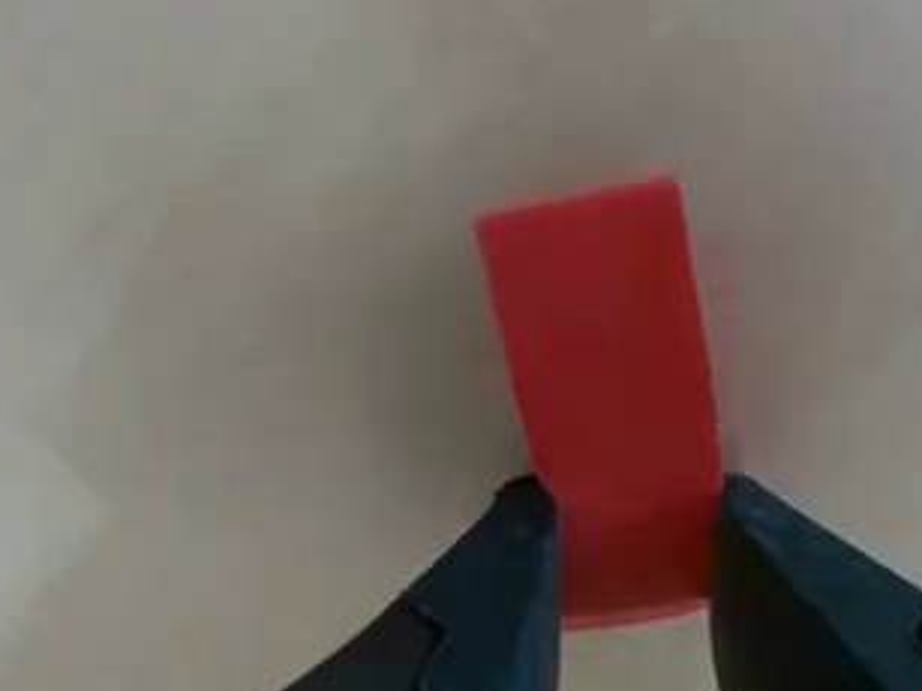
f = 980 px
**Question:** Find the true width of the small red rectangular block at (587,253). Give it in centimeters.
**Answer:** 1.7 centimeters.

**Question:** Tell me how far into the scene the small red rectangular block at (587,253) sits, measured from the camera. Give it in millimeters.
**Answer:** 87 millimeters.

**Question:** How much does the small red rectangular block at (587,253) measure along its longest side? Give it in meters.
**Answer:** 0.041 meters.

